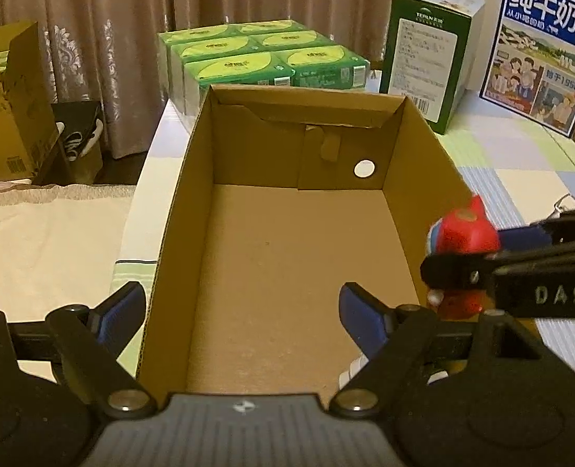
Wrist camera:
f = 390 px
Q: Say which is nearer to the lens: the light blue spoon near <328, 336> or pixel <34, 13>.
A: not in this picture
Q: For the log: distance between pixel <211, 129> and pixel <98, 223>? In centimetres, please. A rough figure will do. Spell it out.
A: fifty centimetres
Q: Is the green-and-white carton near <429, 55> in front of pixel <72, 440>, as seen from the camera?
A: no
